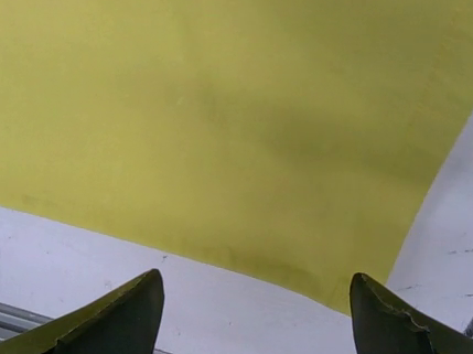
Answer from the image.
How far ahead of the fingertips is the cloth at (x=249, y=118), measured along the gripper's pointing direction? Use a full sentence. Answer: The cloth lies ahead of the gripper tips, along the gripper axis, by 89 mm.
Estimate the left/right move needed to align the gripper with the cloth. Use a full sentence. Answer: I need to move sideways to line up with the cloth, and the move is 6 mm to the left.
